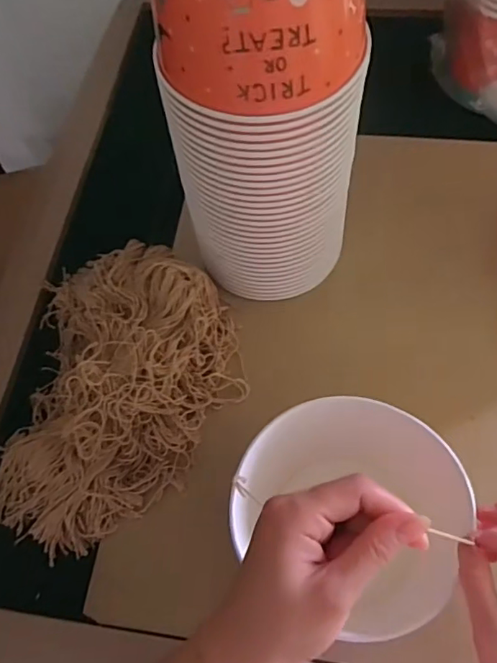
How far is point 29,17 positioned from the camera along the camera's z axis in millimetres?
1109

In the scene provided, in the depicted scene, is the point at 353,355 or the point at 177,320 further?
the point at 353,355

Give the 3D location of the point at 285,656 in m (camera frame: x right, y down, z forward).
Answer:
(0.017, 0.149, 0.236)

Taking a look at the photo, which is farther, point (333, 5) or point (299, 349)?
point (299, 349)

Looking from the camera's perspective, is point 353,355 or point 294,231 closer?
point 294,231

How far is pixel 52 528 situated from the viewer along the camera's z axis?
49.3cm

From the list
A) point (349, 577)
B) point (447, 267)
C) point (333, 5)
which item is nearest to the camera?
point (349, 577)

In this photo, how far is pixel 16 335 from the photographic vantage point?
59.9 cm

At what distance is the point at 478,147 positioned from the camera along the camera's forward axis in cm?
79.9

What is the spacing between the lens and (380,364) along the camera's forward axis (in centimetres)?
90.7

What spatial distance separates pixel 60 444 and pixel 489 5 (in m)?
0.617

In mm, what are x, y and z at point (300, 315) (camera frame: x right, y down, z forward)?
(84, -22, 877)

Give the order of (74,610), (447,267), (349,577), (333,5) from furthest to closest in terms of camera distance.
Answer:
(447,267), (74,610), (333,5), (349,577)

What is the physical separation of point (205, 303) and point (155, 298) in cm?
5.2

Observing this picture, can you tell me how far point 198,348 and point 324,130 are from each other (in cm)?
23.7

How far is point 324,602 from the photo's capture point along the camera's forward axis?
0.232m

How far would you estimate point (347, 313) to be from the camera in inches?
35.11

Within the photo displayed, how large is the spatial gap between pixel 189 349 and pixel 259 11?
30.0 cm

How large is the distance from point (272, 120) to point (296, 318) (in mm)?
497

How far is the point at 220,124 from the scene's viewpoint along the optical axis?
415 mm

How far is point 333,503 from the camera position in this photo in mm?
247

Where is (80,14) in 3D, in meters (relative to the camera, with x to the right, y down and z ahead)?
(-0.345, -0.646, 1.162)

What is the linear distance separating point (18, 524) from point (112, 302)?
232 mm
